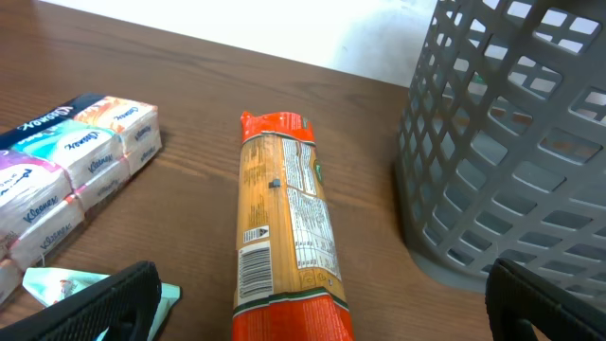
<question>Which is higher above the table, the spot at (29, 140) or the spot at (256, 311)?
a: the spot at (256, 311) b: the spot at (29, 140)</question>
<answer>b</answer>
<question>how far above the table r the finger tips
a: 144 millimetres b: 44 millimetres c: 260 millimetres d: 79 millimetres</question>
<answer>a</answer>
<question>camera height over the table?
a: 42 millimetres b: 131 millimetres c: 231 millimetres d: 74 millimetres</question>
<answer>c</answer>
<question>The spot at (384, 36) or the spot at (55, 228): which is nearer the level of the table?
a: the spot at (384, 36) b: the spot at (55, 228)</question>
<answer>b</answer>
